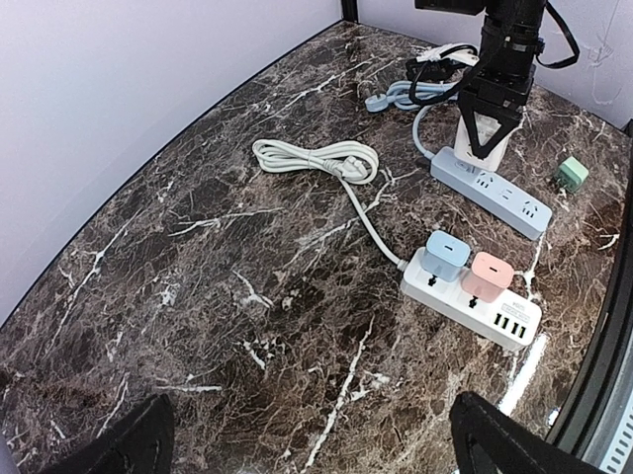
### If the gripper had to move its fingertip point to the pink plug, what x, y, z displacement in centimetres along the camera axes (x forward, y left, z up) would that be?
(19.1, -16.7, 1.9)

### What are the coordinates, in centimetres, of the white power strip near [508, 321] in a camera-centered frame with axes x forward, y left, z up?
(29.8, -20.5, -8.5)

